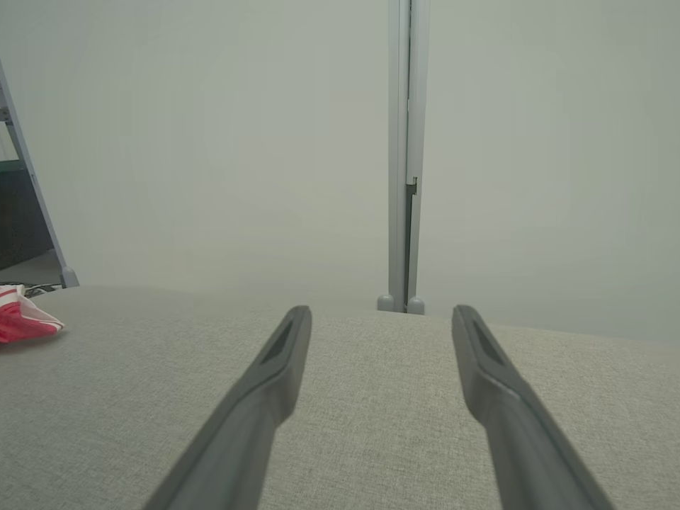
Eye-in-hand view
> is pixel 37,224 more distant from the lens than pixel 109,161
Return a boolean.
true
> is pixel 223,53 more distant from the lens than pixel 608,256
Return a boolean.
true
> is pixel 586,394 more distant from the lens than pixel 469,173
Return a boolean.
false
> Pixel 71,120 — depth?
91.2 centimeters
